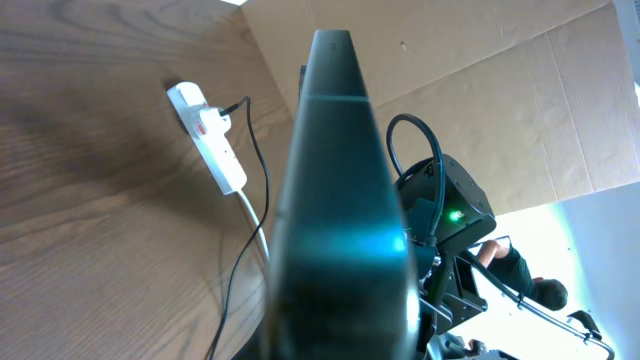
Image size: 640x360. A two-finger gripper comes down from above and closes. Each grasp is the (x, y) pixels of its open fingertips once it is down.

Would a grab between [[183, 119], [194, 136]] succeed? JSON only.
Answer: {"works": false, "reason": "slips"}

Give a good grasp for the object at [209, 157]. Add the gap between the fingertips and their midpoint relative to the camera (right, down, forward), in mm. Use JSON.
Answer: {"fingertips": [[228, 98], [237, 116]], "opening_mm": 31, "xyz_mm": [-147, -120, 534]}

